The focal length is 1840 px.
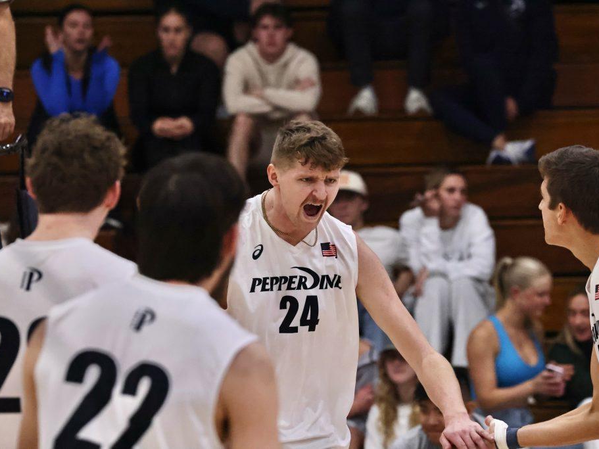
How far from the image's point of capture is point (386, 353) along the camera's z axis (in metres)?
12.9

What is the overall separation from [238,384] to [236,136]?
1214 cm

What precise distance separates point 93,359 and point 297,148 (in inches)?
139

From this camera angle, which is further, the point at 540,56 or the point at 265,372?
the point at 540,56

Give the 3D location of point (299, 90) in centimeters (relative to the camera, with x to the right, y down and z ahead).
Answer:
(0, -124, 1700)

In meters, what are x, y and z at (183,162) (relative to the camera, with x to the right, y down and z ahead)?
(-0.31, -0.16, 4.88)

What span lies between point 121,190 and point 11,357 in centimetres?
1093

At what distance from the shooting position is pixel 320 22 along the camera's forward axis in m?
19.8

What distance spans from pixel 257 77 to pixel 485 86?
216 centimetres

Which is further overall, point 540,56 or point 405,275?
point 540,56

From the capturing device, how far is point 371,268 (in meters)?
8.46

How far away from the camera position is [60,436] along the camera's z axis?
4582mm

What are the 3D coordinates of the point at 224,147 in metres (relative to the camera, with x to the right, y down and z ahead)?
(-0.72, -0.74, 17.63)

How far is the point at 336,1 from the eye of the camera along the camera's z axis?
18547 mm

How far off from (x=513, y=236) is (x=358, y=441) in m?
4.74

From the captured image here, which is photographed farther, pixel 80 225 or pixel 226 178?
pixel 80 225

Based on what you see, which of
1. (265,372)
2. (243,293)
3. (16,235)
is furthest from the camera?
(16,235)

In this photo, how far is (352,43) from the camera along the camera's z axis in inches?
714

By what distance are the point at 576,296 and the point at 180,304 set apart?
32.2 ft

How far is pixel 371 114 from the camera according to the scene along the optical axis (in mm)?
18078

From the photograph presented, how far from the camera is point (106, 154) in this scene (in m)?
6.06

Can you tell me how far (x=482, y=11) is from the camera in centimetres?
1766

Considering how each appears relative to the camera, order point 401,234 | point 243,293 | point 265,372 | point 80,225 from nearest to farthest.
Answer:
point 265,372 < point 80,225 < point 243,293 < point 401,234
